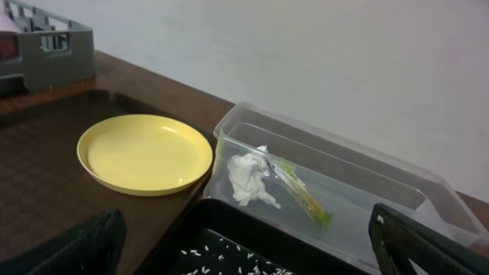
(1) The yellow plate seen at (145, 153) sideways from the fingers: how far? Answer in cm.
Solution: My estimate is 14.7 centimetres left.
(2) Operator check: the black tray seen at (212, 221) left or right of TCP?
Solution: Left, judging by the image.
(3) Please report the distance between the lens and the yellow plate seen at (145, 153). Answer in cm.
Solution: The yellow plate seen at (145, 153) sits about 37.2 centimetres away.
